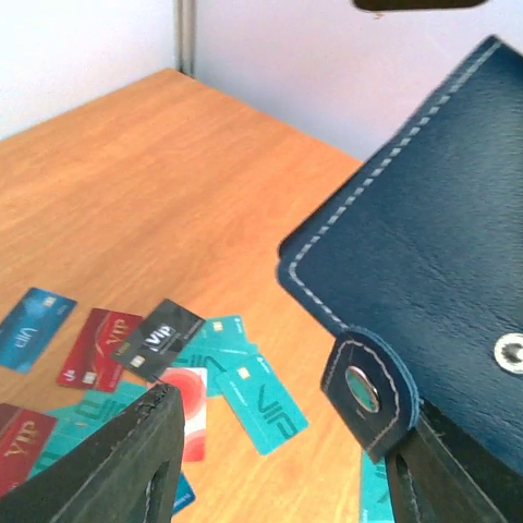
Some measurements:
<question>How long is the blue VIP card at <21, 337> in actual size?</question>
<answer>8.1 centimeters</answer>
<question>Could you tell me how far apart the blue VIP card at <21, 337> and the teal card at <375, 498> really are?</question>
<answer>35.6 centimeters</answer>
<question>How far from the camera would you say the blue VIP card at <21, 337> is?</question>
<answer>40.4 centimeters</answer>
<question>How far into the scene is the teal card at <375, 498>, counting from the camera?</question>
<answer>36.0 centimeters</answer>
